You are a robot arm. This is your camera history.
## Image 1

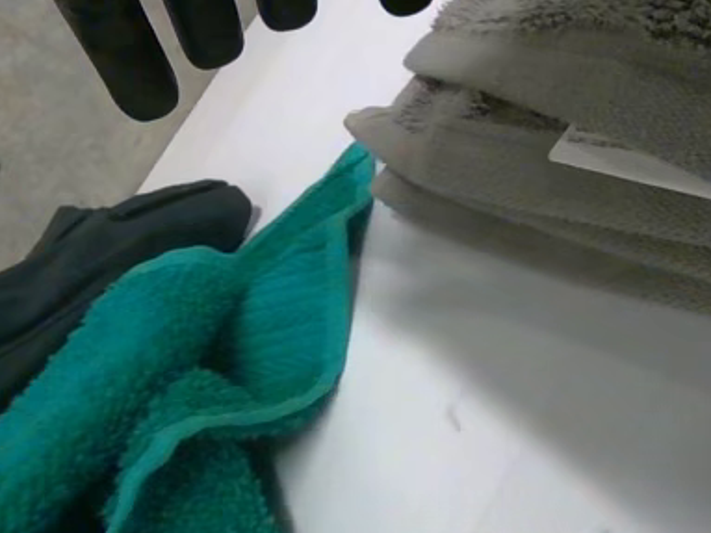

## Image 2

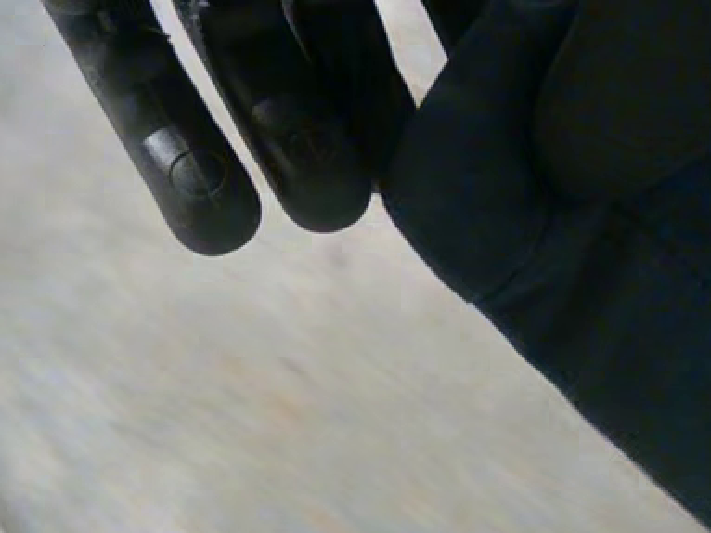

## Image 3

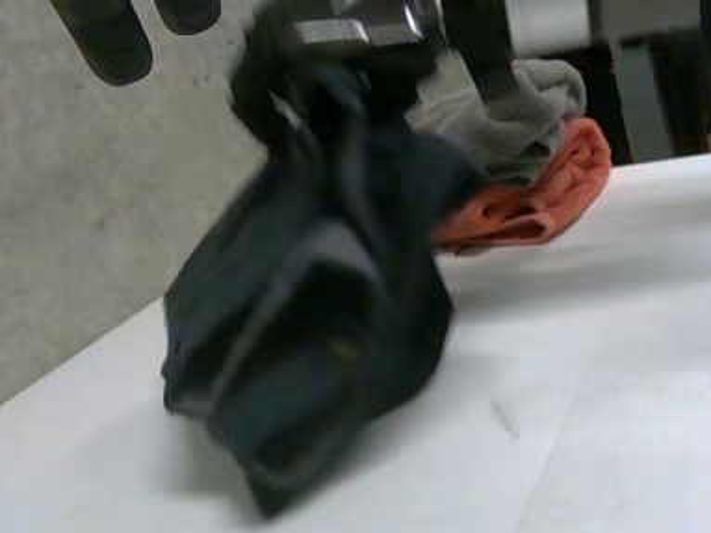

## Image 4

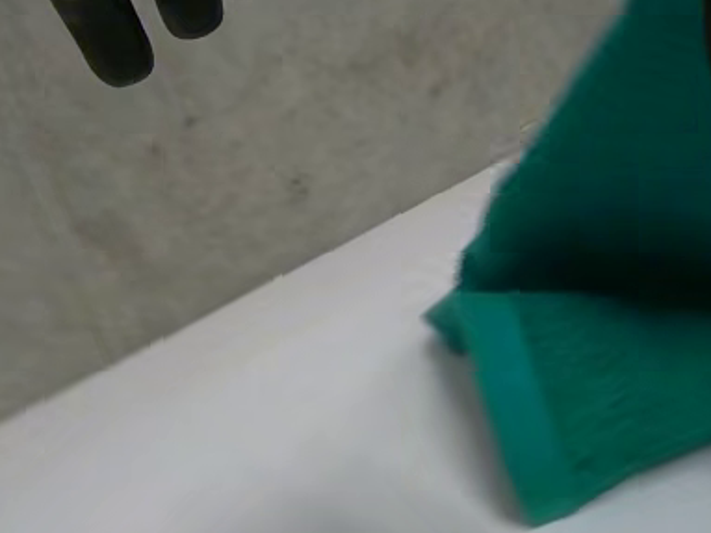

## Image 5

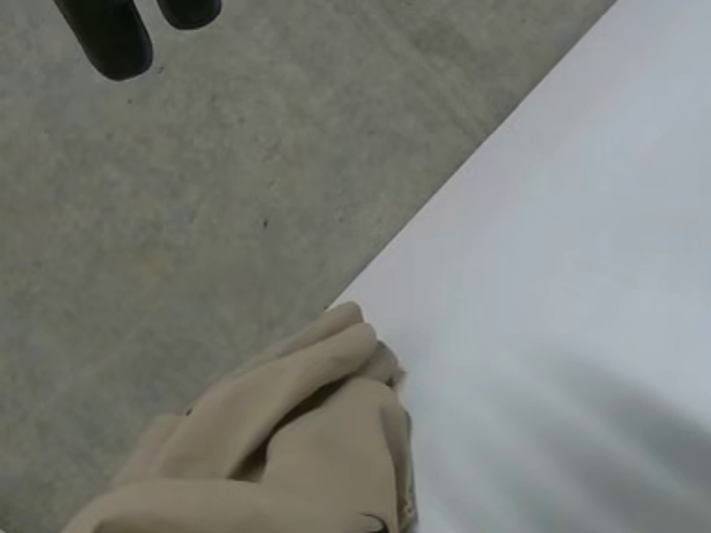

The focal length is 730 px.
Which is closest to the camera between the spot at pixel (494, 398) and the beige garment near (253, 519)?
The beige garment near (253, 519)

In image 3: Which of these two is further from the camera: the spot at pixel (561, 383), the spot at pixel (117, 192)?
The spot at pixel (117, 192)

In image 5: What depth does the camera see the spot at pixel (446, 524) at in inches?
13.0 in

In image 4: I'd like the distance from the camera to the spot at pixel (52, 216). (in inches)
23.9 in

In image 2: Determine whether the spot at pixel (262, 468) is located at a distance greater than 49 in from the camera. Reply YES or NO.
NO

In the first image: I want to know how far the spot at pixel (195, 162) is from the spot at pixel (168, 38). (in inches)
6.6 in

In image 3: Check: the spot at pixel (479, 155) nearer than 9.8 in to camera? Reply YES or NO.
NO

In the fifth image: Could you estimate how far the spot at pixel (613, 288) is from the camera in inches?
14.0 in

